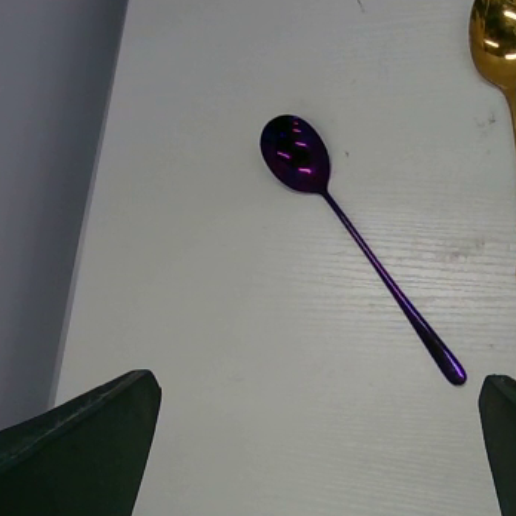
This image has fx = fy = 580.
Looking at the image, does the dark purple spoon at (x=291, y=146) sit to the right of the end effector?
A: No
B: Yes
A
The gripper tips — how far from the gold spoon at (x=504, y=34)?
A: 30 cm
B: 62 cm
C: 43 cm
A
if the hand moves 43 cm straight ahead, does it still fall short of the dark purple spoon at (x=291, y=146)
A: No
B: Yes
A
